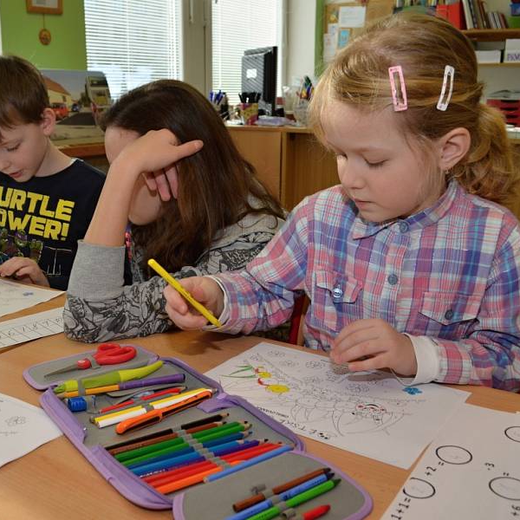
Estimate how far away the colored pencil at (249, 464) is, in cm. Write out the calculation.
Edges: (206, 479), (290, 446)
Real span across the view ~ 8.9 cm
Span in pixels = sqrt((290 - 206)**2 + (479 - 446)**2) = 90 px
Focal length ~ 640 px
Distance from the camera = focal length * real span / span in pixels = 640 * 8.9 / 90 = 63.3 cm
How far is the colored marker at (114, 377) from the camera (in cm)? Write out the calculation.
Edges: (52, 390), (162, 366)
Real span across the view ~ 14.4 cm
Span in pixels = sqrt((162 - 52)**2 + (390 - 366)**2) = 113 px
Distance from the camera = focal length * real span / span in pixels = 640 * 14.4 / 113 = 81.6 cm
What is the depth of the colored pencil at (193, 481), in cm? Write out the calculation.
Edges: (156, 490), (222, 468)
Real span across the view ~ 6.6 cm
Span in pixels = sqrt((222 - 156)**2 + (490 - 468)**2) = 70 px
Distance from the camera = focal length * real span / span in pixels = 640 * 6.6 / 70 = 60.3 cm
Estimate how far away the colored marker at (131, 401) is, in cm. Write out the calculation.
Edges: (99, 410), (184, 387)
Real span across the view ~ 10.8 cm
Span in pixels = sqrt((184 - 99)**2 + (410 - 387)**2) = 88 px
Distance from the camera = focal length * real span / span in pixels = 640 * 10.8 / 88 = 78.5 cm
